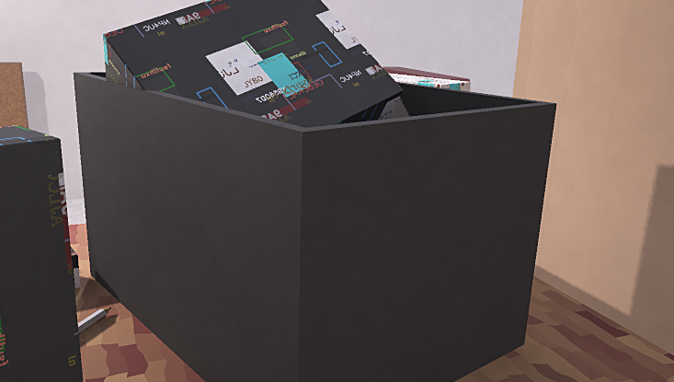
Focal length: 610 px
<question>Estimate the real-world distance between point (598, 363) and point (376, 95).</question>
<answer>30.5 centimetres</answer>
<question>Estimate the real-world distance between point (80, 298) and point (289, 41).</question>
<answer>33.2 centimetres</answer>
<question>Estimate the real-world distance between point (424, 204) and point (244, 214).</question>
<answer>12.3 centimetres</answer>
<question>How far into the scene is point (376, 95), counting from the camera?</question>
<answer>55.6 centimetres</answer>
